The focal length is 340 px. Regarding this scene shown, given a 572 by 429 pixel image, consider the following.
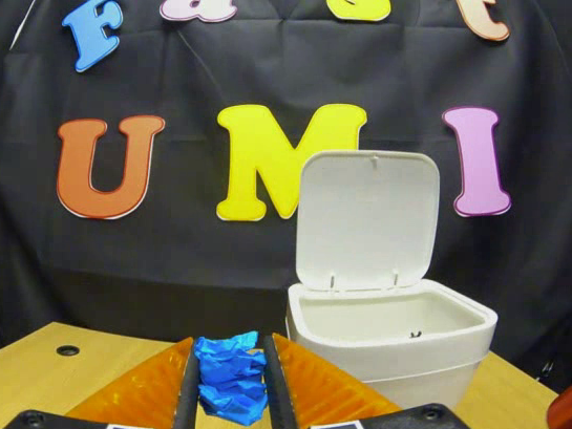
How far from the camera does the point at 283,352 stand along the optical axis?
13.4 cm

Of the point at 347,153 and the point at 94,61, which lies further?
the point at 94,61

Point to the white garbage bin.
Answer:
[396, 340]

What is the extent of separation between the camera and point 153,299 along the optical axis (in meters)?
0.69

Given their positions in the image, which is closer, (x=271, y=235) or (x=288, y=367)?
(x=288, y=367)

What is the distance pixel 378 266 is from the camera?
0.41 metres

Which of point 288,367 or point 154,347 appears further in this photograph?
point 154,347

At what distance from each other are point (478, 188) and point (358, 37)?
0.51 m

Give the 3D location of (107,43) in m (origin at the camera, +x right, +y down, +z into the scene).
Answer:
(-0.454, -0.516, 0.685)

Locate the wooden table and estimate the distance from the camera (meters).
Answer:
(7, 392), 0.335 meters

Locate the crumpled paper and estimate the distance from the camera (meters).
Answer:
(231, 377), 0.125 meters

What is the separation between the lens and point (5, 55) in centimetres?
59.5

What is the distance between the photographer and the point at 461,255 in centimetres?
73.7

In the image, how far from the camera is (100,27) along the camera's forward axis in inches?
26.80

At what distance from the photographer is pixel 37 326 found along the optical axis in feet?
2.17

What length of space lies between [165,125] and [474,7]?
3.199 ft

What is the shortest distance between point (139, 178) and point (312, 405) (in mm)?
708

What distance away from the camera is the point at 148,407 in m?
0.08

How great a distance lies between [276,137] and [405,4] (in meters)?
0.60

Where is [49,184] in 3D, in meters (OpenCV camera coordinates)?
(-0.560, -0.079, 0.655)
